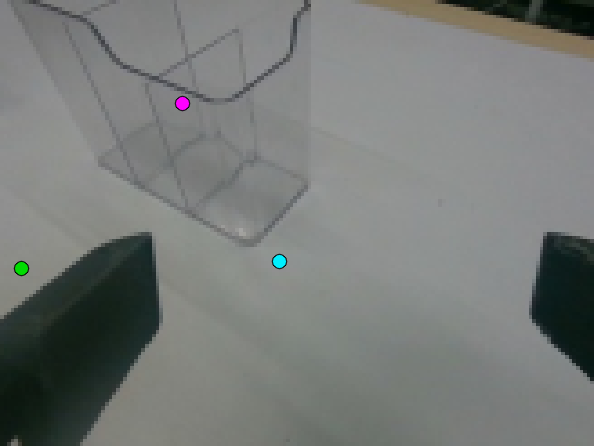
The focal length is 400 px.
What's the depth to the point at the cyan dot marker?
It's about 205 millimetres away.
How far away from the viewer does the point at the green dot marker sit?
Estimated at 206 millimetres.
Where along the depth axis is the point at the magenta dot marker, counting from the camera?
The depth is 156 millimetres.
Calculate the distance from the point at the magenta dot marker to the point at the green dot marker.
My estimate is 129 millimetres.
